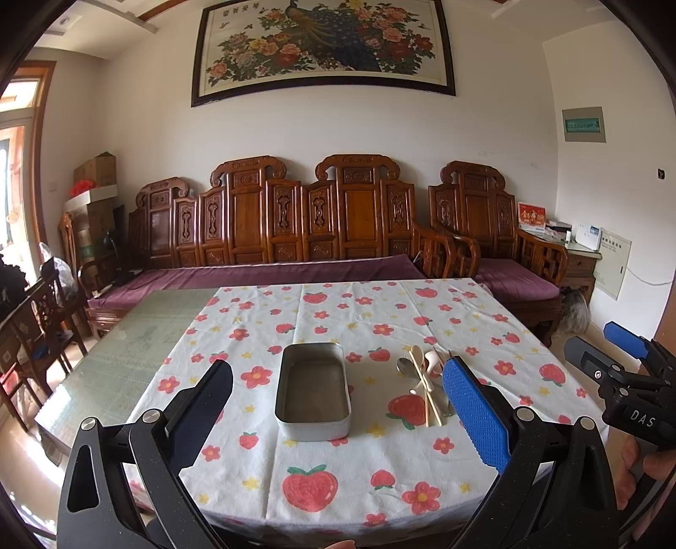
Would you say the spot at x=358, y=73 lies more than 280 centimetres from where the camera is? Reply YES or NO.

NO

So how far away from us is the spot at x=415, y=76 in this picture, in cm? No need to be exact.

roughly 123 centimetres

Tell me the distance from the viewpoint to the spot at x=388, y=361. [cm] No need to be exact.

roughly 55 centimetres

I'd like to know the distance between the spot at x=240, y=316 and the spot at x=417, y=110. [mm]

roughly 1599 millimetres

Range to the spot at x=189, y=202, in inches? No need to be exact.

roughly 59 inches

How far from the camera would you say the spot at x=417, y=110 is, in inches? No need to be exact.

roughly 53 inches

